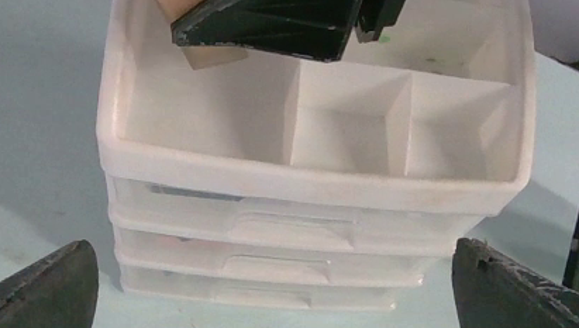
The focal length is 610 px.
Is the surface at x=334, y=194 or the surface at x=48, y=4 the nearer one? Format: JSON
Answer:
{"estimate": "surface at x=334, y=194"}
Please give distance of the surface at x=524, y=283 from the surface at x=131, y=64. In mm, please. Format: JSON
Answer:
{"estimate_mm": 263}
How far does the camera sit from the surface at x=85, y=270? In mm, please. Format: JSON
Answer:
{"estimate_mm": 139}
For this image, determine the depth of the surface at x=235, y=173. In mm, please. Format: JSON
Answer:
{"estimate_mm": 313}
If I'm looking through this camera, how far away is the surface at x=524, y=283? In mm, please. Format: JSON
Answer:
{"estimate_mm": 109}
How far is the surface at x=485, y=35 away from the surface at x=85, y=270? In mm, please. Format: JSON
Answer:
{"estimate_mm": 311}
